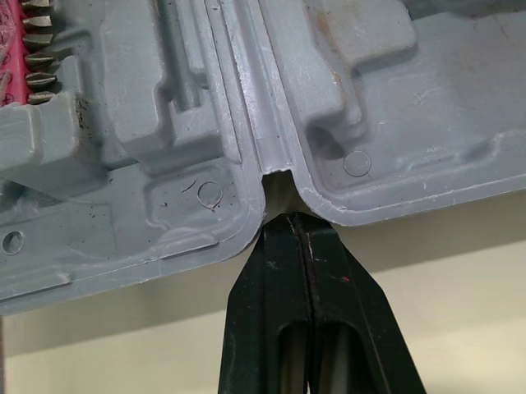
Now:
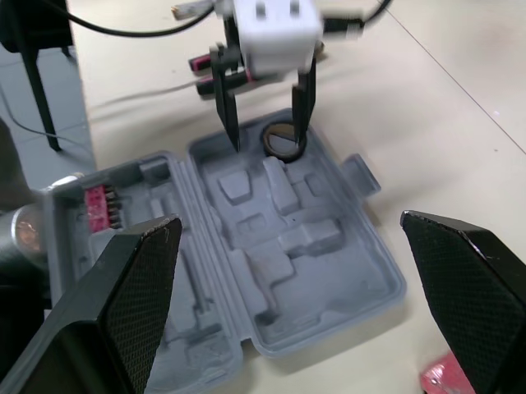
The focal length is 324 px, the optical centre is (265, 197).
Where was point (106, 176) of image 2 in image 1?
out of view
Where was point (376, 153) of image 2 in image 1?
out of view
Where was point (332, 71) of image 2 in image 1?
out of view
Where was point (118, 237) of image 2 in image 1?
on the gripper
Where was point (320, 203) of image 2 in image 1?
out of view
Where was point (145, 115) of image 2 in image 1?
out of view
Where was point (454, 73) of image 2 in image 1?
out of view
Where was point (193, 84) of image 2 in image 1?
out of view
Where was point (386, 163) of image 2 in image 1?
out of view
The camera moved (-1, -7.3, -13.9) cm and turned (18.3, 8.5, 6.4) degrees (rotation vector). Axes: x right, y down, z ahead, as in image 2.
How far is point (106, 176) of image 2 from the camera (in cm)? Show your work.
Same point in image 1: out of view, so can't triangulate
Depth by eye ≈ 28.7 cm
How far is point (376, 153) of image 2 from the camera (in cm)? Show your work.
Same point in image 1: out of view, so can't triangulate
Depth by eye ≈ 31.0 cm
